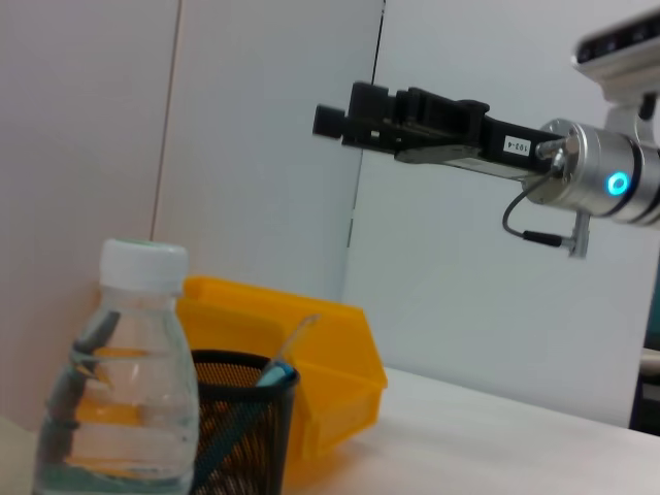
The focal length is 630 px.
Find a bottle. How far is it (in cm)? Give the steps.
Location: (120, 425)
Edge pixels: (65, 365), (195, 380)
Size in the image = √((195 - 65)² + (380 - 365)²) = 131 px
Real size ≈ 4.8 cm
Depth = focal length × real size / size in the image = 630 × 4.8 / 131 = 23.1 cm
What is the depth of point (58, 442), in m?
0.230
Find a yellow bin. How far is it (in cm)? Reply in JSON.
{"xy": [225, 315], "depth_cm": 46.6}
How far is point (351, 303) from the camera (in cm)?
92.4
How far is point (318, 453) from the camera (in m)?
0.447
